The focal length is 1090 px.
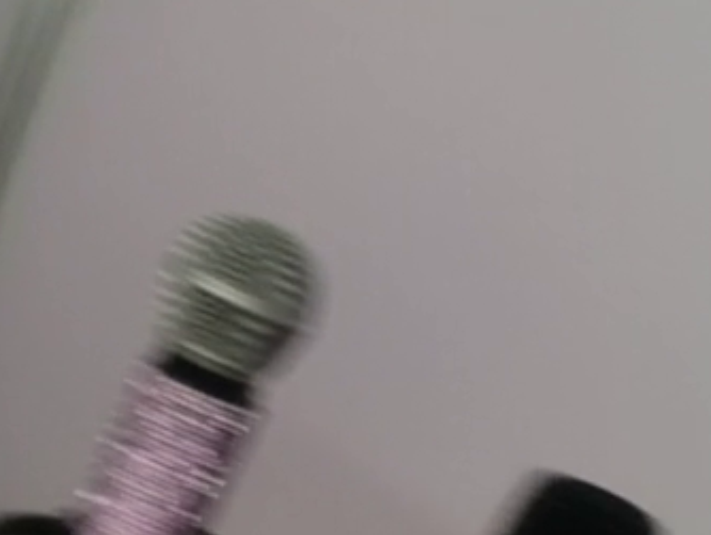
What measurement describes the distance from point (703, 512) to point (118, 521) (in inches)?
13.40

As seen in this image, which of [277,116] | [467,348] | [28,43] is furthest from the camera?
[28,43]

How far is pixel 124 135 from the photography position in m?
0.832

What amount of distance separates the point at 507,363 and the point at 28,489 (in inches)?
16.47

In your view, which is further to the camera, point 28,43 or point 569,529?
point 28,43

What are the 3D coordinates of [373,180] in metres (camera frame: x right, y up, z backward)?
(0.012, 0.056, -0.702)

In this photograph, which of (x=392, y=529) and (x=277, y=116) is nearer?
(x=392, y=529)

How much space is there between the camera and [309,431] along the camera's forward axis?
69.4 cm

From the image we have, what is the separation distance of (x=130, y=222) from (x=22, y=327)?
0.139 metres

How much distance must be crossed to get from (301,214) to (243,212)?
49 millimetres

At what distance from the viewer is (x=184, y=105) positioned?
2.636 ft

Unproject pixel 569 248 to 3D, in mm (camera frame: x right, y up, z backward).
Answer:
(123, 11, -621)

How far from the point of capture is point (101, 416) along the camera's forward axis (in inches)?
31.33

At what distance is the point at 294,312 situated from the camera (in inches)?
13.50

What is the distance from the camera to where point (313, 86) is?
74.1 cm

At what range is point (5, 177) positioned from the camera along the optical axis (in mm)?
891

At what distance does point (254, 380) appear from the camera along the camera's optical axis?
0.350 m

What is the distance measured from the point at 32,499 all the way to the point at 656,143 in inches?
21.29

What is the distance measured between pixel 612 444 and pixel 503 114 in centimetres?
21.0

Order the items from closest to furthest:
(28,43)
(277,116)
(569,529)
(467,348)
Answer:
1. (569,529)
2. (467,348)
3. (277,116)
4. (28,43)

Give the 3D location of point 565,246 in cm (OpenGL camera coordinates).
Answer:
(12.1, 1.3, -62.3)

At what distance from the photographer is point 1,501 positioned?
845 mm

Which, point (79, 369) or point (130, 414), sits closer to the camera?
point (130, 414)
